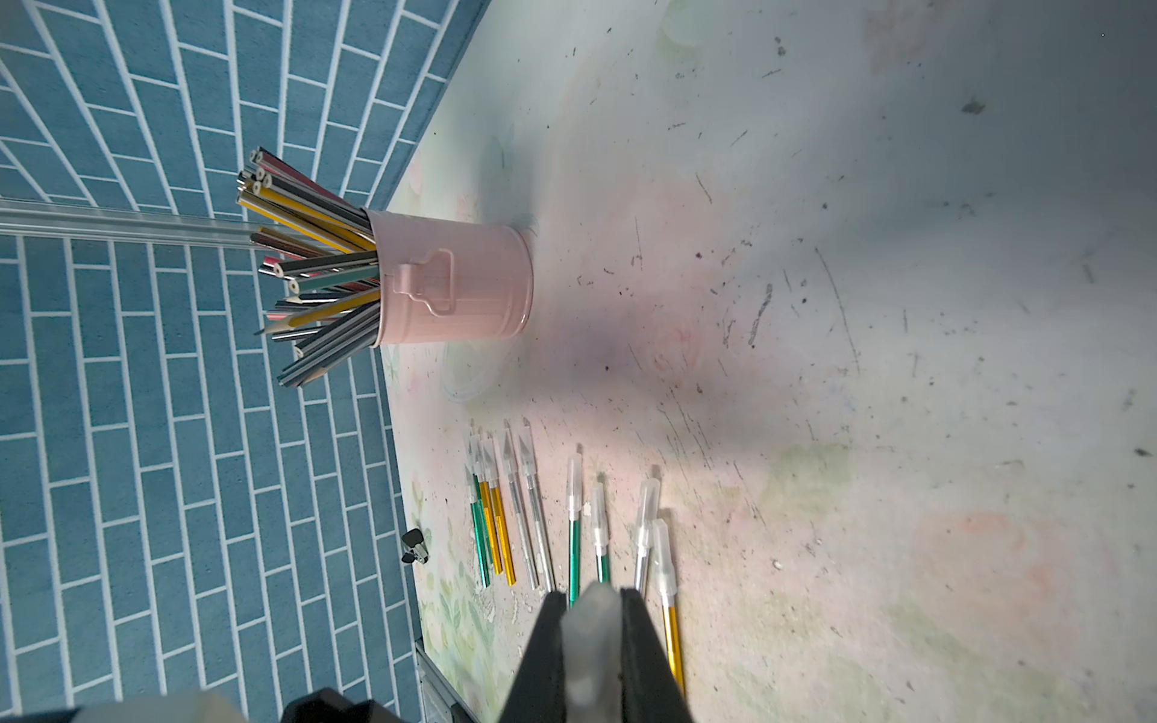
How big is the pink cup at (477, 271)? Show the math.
Actual span: about 11.3 cm
Endpoints: (382, 277), (531, 268)
Span in the image = sqrt((531 - 382)^2 + (277 - 268)^2) = 149 px
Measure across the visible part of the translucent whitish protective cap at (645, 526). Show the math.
Actual span: about 4.8 cm
Endpoints: (642, 554), (651, 478)
Span in the image = sqrt((651 - 642)^2 + (554 - 478)^2) = 77 px
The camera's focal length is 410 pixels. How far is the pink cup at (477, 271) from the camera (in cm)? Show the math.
Distance from the camera = focal length * actual span / span in the image = 410 * 11.3 / 149 = 31.1 cm
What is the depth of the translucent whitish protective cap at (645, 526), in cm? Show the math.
Distance from the camera = focal length * actual span / span in the image = 410 * 4.8 / 77 = 25.6 cm
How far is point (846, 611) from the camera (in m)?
0.177
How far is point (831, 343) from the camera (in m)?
0.170
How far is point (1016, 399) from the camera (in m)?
0.130
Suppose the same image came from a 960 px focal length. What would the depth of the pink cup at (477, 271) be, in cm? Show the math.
Distance from the camera = focal length * actual span / span in the image = 960 * 11.3 / 149 = 72.8 cm
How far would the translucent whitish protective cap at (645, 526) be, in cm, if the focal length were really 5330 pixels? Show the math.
Distance from the camera = focal length * actual span / span in the image = 5330 * 4.8 / 77 = 332.3 cm
